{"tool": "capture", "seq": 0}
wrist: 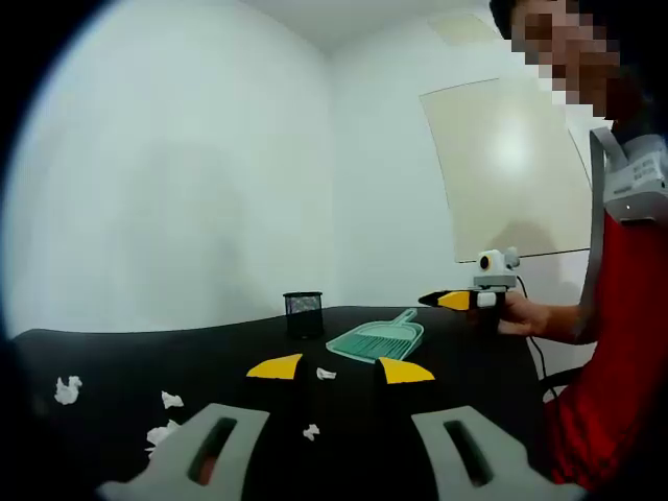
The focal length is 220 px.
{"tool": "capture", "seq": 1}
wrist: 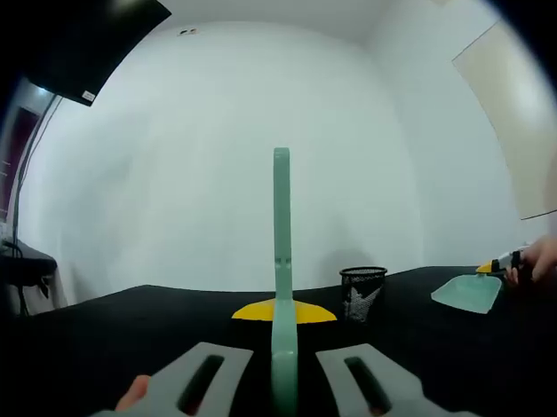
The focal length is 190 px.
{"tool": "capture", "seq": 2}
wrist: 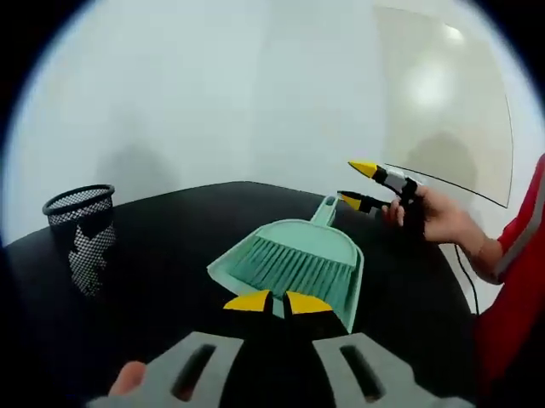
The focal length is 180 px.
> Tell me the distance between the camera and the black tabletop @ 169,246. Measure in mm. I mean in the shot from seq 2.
203
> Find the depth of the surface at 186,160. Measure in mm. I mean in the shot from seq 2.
494
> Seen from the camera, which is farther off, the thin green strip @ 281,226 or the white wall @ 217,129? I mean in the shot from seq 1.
white wall
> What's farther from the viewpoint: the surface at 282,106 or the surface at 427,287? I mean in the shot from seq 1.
surface at 282,106
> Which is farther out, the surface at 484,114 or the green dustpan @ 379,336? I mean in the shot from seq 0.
surface at 484,114
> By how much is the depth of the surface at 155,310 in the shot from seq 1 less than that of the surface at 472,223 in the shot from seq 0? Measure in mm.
364
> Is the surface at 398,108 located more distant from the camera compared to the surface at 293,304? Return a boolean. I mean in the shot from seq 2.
true
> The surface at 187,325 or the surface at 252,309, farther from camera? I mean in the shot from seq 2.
surface at 187,325
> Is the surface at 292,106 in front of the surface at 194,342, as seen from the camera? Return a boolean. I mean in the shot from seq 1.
false
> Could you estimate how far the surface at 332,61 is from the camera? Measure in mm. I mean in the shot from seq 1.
819
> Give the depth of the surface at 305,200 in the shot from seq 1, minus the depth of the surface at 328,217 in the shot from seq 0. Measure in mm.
-331
